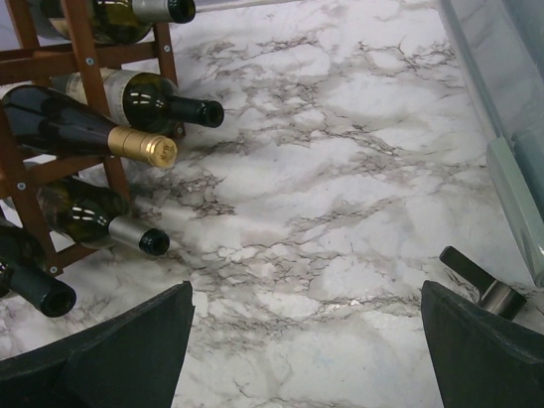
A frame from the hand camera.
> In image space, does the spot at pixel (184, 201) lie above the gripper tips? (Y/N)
Y
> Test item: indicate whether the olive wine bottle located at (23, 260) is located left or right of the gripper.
left
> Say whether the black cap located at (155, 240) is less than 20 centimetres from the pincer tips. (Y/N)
N
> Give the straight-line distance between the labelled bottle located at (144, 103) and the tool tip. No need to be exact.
41 centimetres
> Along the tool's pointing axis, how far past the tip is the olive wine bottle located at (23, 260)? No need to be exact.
14 centimetres
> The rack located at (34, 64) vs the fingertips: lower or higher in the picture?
higher
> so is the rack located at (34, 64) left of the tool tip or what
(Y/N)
Y
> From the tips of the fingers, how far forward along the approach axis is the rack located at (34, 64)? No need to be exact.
31 centimetres
